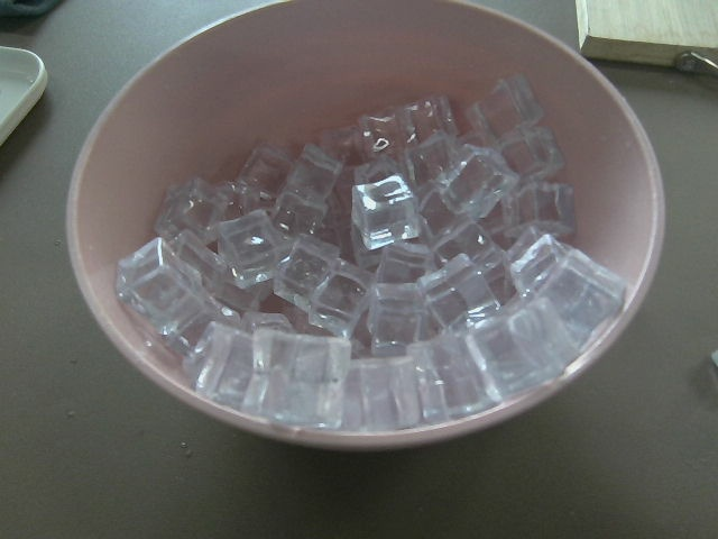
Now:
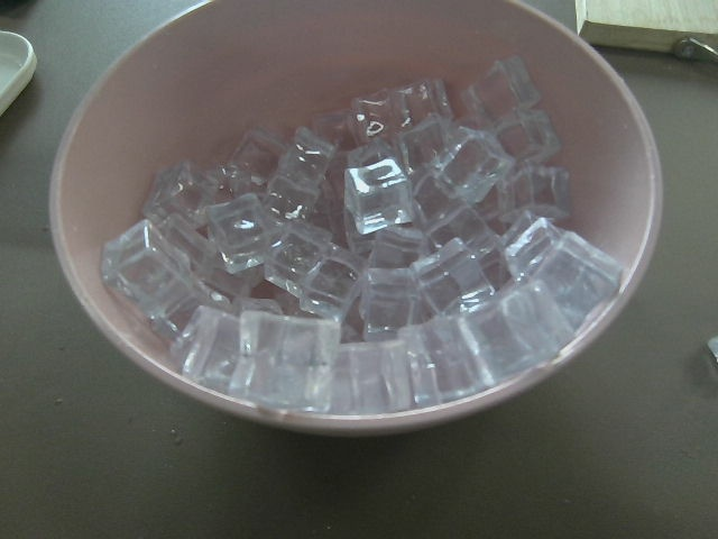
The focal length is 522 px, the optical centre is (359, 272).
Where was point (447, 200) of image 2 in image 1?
[452, 216]
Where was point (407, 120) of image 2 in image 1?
[413, 136]
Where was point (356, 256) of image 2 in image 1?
[363, 271]
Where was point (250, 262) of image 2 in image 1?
[260, 277]
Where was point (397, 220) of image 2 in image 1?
[404, 236]
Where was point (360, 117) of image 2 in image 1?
[367, 133]
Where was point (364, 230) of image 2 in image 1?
[371, 246]
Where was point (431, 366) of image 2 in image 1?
[439, 383]
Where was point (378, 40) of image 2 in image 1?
[384, 59]
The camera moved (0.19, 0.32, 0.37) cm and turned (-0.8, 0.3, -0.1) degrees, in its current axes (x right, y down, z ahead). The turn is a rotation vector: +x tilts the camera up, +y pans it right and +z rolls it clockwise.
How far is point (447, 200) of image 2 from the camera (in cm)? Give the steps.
Same point in image 1: (452, 216)
Lens distortion: small
Without the rotation = (452, 216) rotated by (0.8, -0.3, 0.1) degrees = (449, 209)
Disparity in y = 209 − 200 = 9 px, too small to triangulate
Depth by eye ≈ 22.3 cm
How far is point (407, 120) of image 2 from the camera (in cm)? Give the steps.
Same point in image 1: (413, 136)
Lens distortion: small
Without the rotation = (413, 136) rotated by (0.8, -0.3, 0.1) degrees = (411, 128)
Disparity in y = 128 − 120 = 8 px, too small to triangulate
Depth by eye ≈ 25.3 cm
